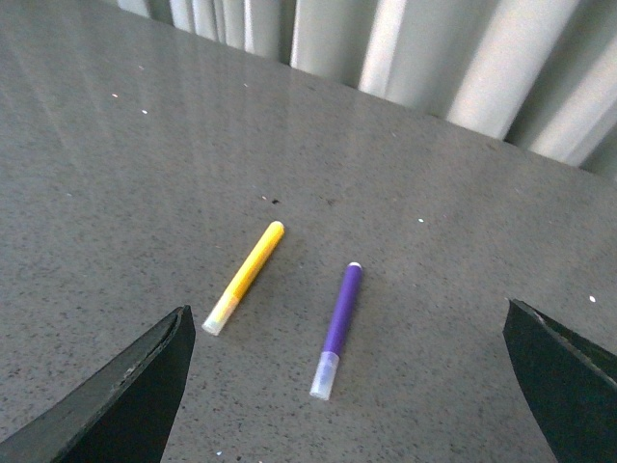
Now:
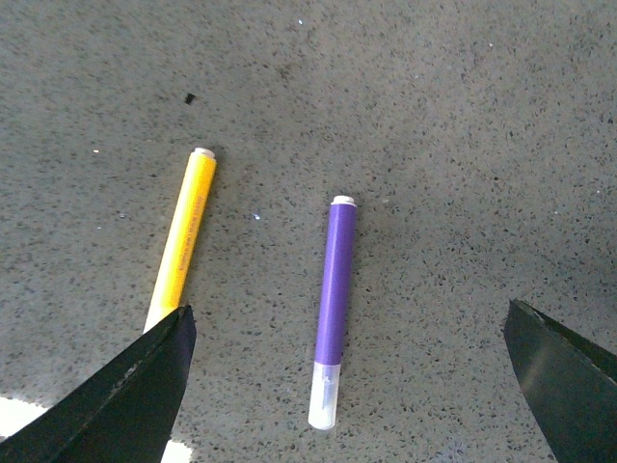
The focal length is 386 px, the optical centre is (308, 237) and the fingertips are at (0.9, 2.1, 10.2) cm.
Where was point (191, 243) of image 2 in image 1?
[257, 268]
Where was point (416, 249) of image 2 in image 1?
[395, 305]
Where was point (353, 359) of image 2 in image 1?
[346, 362]
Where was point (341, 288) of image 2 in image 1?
[347, 311]
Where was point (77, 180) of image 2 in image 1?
[197, 223]
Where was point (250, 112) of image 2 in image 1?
[307, 215]
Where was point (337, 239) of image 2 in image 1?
[348, 283]
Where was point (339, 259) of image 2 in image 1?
[348, 294]
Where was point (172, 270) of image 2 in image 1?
[243, 278]
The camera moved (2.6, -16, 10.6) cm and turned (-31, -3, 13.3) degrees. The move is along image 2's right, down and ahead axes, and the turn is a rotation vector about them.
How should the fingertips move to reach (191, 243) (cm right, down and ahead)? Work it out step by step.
In image 1: (257, 268)
Lens distortion: small
With the camera's turn undone = (257, 268) rotated by (31, 3, -13.3) degrees = (257, 58)
Parallax in y = 58 − 243 = -185 px
Pixels from centre = 58 − 237 = -179 px
Depth = (focal length × move down − pixels from centre × move ahead) / parallax = (386 × (-16) − (-179) × 10.6) / (-185) = (-6176 − (-1897.4)) / (-185) = -4278.6 / (-185) = 23.1 cm
Right of the camera = (x − centre x) × depth / focal length = (191 − 308) × 23.1 / 386 = -7.0 cm
Down from the camera = (y − centre y) × depth / focal length = (243 − 237) × 23.1 / 386 = 0.4 cm
From the fingertips = (right, down, depth) − fingertips = (-7.0, 0.4, 23.1) − (0.9, 2.1, 10.2) = (-7.9, -1.7, 12.9) cm
Between the fingers? no
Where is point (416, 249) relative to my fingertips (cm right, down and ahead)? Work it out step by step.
In image 1: (395, 305)
Lens distortion: small
With the camera's turn undone = (395, 305) rotated by (31, 3, -13.3) degrees = (412, 63)
Parallax in y = 63 − 249 = -186 px
Pixels from centre = 63 − 237 = -174 px
Depth = (focal length × move down − pixels from centre × move ahead) / parallax = (386 × (-16) − (-174) × 10.6) / (-186) = (-6176 − (-1844.4)) / (-186) = -4331.6 / (-186) = 23.3 cm
Right of the camera = (x − centre x) × depth / focal length = (416 − 308) × 23.3 / 386 = 6.5 cm
Down from the camera = (y − centre y) × depth / focal length = (249 − 237) × 23.3 / 386 = 0.7 cm
From the fingertips = (right, down, depth) − fingertips = (6.5, 0.7, 23.3) − (0.9, 2.1, 10.2) = (5.6, -1.4, 13.1) cm
Between the fingers? no
